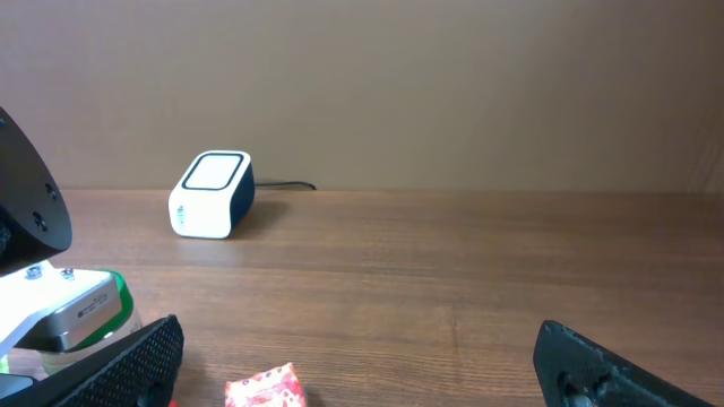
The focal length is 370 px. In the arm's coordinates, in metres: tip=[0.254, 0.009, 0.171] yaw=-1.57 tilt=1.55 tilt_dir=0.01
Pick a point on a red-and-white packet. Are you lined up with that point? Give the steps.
Red-and-white packet: at (269, 389)
Going straight down, the gripper lands: below the image
Gap right in the image ≈ -0.066 m
Gap up in the image ≈ 0.102 m
Image right, in the arm's axes = (cos(yaw), sin(yaw)) = (cos(-1.57), sin(-1.57)) = (0.001, -1.000)
Image up, in the arm's axes = (-sin(yaw), cos(yaw)) = (1.000, 0.001)
Move = gap right * image right + gap up * image up = -0.066 * (0.001, -1.000) + 0.102 * (1.000, 0.001) = (0.102, 0.066) m
Goal = tip + move = (0.254, 0.009) + (0.102, 0.066) = (0.356, 0.075) m
Length of the move = sqrt(0.102^2 + 0.066^2) = 0.121 m
Lined up (within 0.02 m)? 0.121 >= 0.02, so no
